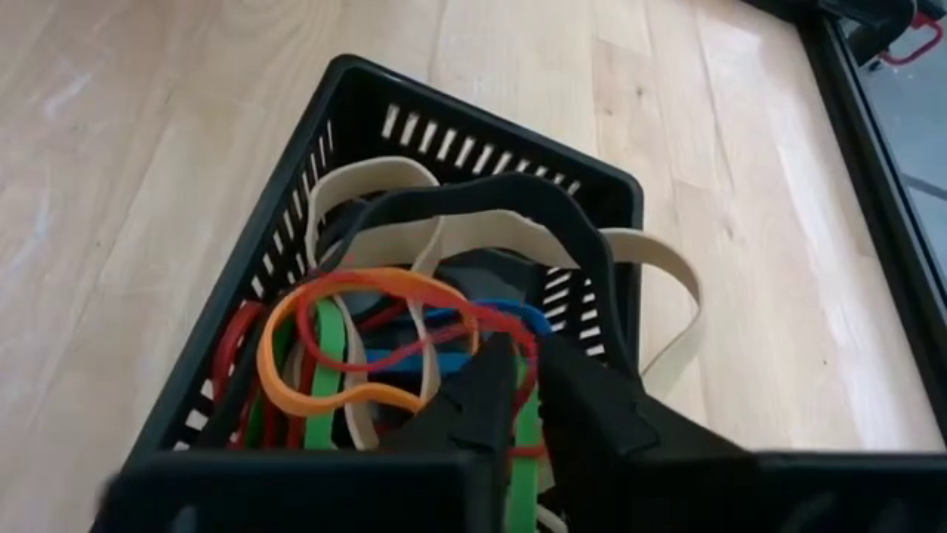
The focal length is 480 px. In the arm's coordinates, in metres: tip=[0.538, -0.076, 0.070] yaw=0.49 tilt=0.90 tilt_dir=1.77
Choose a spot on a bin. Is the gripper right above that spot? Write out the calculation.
Bin: at (443, 163)
Where the gripper would land: (434, 412)
Offset right in the picture ≈ -0.011 m
Offset up in the picture ≈ 0.079 m
Picture right, in the arm's axes = (cos(yaw), sin(yaw)) = (cos(0.49), sin(0.49)) = (0.882, 0.471)
Picture up, in the arm's axes = (-sin(yaw), cos(yaw)) = (-0.471, 0.882)
Move = offset right × picture right + offset up × picture up = -0.011 × (0.882, 0.471) + 0.079 × (-0.471, 0.882) = (-0.047, 0.064) m
New position = tip + move = (0.538, -0.076) + (-0.047, 0.064) = (0.491, -0.012) m
Distance to move = √((-0.047)² + 0.064²) = 0.079 m
Lined up (within 0.02 m)? 0.079 ≥ 0.02, so no
